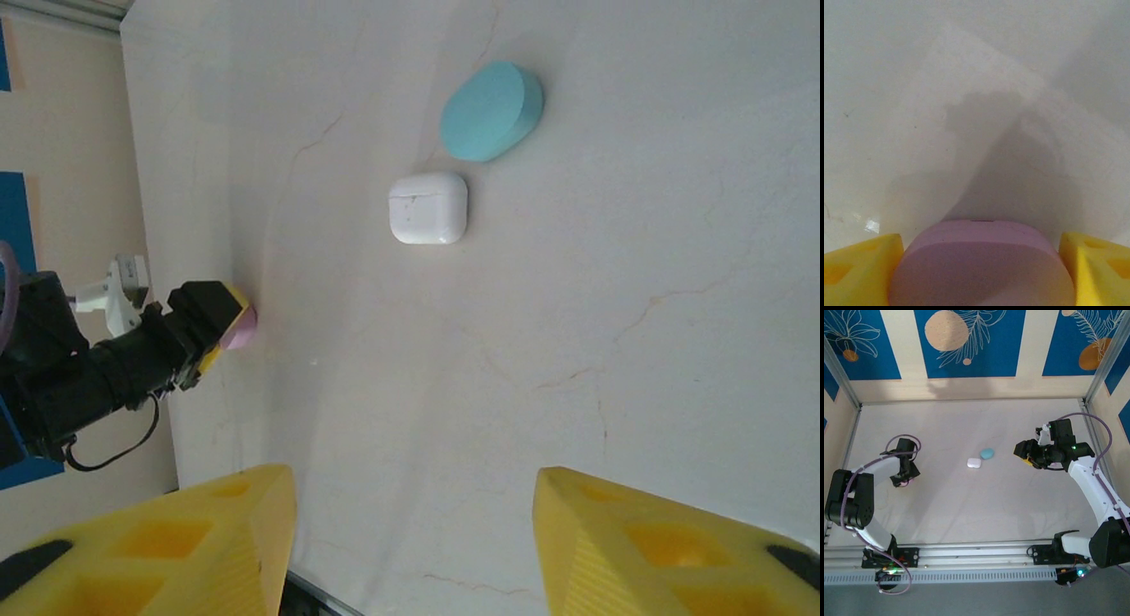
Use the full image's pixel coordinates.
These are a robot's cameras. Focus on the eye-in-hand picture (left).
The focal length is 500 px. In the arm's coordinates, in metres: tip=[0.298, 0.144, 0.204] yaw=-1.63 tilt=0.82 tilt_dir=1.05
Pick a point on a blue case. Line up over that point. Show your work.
Blue case: at (491, 112)
Spot straight below the gripper: (700, 343)
Gap right in the image ≈ -0.100 m
Gap up in the image ≈ 0.114 m
Image right, in the arm's axes = (cos(yaw), sin(yaw)) = (cos(-1.63), sin(-1.63)) = (-0.059, -0.998)
Image up, in the arm's axes = (-sin(yaw), cos(yaw)) = (0.998, -0.059)
Move = gap right × image right + gap up × image up = -0.100 × (-0.059, -0.998) + 0.114 × (0.998, -0.059) = (0.120, 0.093) m
Goal = tip + move = (0.298, 0.144) + (0.120, 0.093) = (0.418, 0.237) m
Distance to move = √(0.120² + 0.093²) = 0.152 m
Lined up before the move (within 0.02 m)? 0.152 ≥ 0.02, so no
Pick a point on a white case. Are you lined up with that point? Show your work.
White case: at (429, 209)
Spot straight below the gripper: (700, 343)
Gap right in the image ≈ -0.148 m
Gap up in the image ≈ 0.065 m
Image right, in the arm's axes = (cos(yaw), sin(yaw)) = (cos(-1.63), sin(-1.63)) = (-0.059, -0.998)
Image up, in the arm's axes = (-sin(yaw), cos(yaw)) = (0.998, -0.059)
Move = gap right × image right + gap up × image up = -0.148 × (-0.059, -0.998) + 0.065 × (0.998, -0.059) = (0.074, 0.144) m
Goal = tip + move = (0.298, 0.144) + (0.074, 0.144) = (0.372, 0.288) m
Distance to move = √(0.074² + 0.144²) = 0.162 m
Lined up (within 0.02 m)? 0.162 ≥ 0.02, so no
